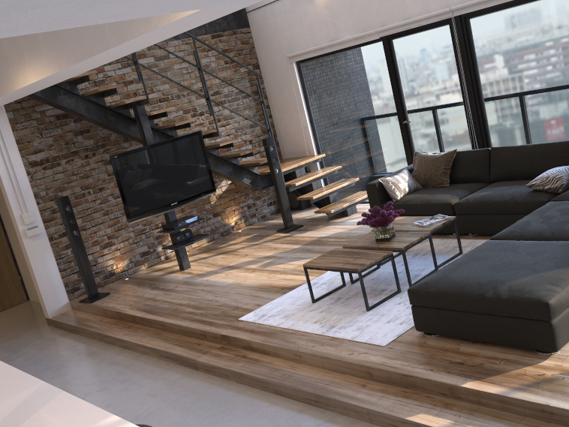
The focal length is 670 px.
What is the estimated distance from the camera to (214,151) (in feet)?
27.6

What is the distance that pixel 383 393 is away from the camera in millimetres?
3999

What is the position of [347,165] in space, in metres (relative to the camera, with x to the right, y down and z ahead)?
(0.85, -0.65, 9.04)

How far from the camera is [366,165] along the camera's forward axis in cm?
878

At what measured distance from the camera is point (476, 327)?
404 centimetres

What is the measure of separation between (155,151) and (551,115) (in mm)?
4199

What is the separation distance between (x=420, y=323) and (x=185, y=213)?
497cm

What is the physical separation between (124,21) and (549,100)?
15.7 feet

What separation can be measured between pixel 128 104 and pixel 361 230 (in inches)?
119

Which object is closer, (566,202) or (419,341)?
(419,341)

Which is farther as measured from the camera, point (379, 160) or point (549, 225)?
point (379, 160)

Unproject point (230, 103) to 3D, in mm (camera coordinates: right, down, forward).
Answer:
(-656, -1320, 8069)

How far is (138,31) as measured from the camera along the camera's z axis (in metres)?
3.35

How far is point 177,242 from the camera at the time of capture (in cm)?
762

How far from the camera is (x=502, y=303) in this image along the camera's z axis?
12.6 feet

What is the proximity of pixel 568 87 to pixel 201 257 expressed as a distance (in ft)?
14.9

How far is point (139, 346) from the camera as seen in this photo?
19.6 ft

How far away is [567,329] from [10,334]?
20.5 feet

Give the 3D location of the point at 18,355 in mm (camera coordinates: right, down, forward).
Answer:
(-2749, 1466, 6870)

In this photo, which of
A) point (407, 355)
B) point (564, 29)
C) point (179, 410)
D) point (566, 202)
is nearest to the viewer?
point (407, 355)

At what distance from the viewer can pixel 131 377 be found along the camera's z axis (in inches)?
218

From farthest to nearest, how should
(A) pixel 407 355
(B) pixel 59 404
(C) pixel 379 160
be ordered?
(C) pixel 379 160 → (A) pixel 407 355 → (B) pixel 59 404

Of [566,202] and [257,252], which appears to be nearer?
[566,202]
